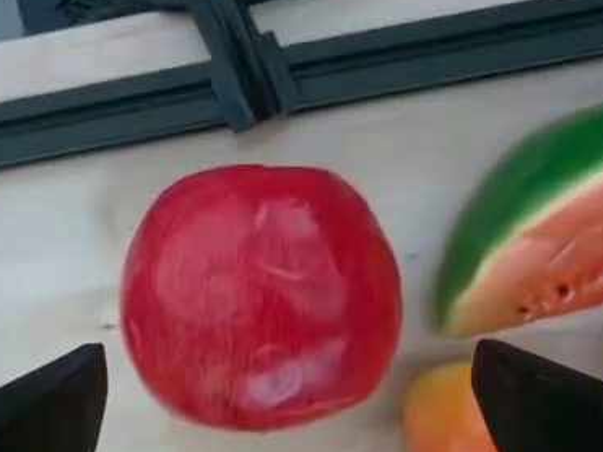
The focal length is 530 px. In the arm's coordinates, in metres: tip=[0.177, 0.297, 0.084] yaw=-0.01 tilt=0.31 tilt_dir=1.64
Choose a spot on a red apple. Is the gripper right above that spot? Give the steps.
Red apple: pixel (262, 295)
Spot straight below the gripper: (285, 349)
Error right in the picture ≈ -0.006 m
Error up in the picture ≈ 0.013 m
Picture right, in the arm's axes = (cos(yaw), sin(yaw)) = (cos(-0.01), sin(-0.01)) = (1.000, -0.010)
Picture up, in the arm's axes = (-sin(yaw), cos(yaw)) = (0.010, 1.000)
Move = error right · picture right + error up · picture up = -0.006 · (1.000, -0.010) + 0.013 · (0.010, 1.000) = (-0.006, 0.013) m
Goal = tip + move = (0.177, 0.297) + (-0.006, 0.013) = (0.171, 0.310) m
Length of the move = √((-0.006)² + 0.013²) = 0.014 m
Lined up (within 0.02 m)? 0.014 < 0.02, so yes
